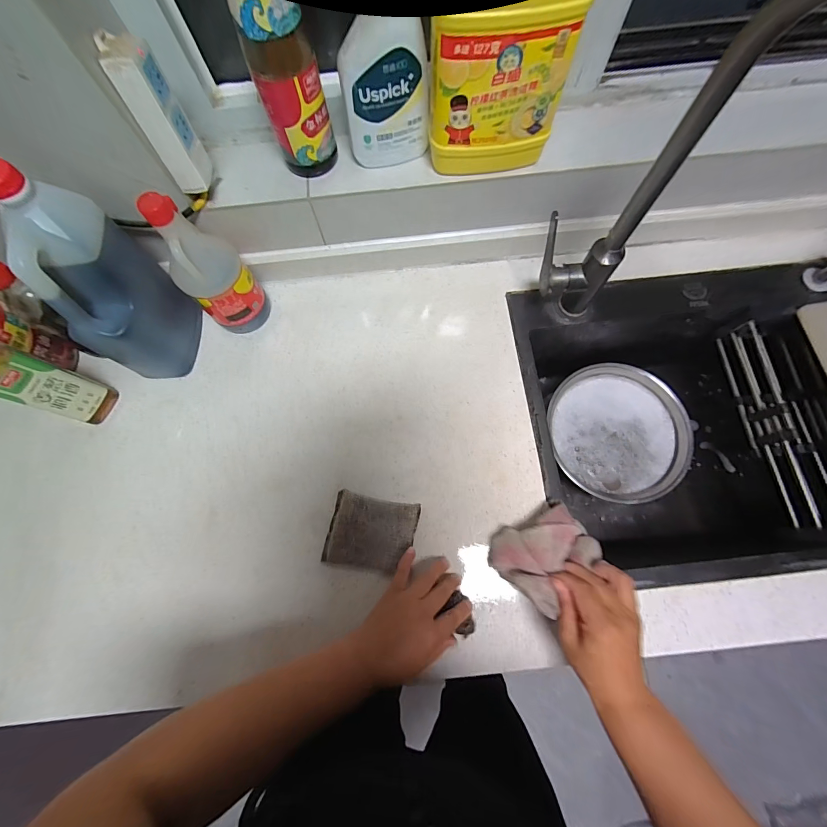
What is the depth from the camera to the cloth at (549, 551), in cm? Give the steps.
Opposite edges: (488, 545), (559, 611)
Actual size parallel to the image plane ≈ 12.0 cm
Size in the image = √((559 − 488)² + (611 − 545)²) = 97 px
Focal length ≈ 360 px
Depth = focal length × actual size ÷ size in the image = 360 × 12.0 ÷ 97 = 44.5 cm
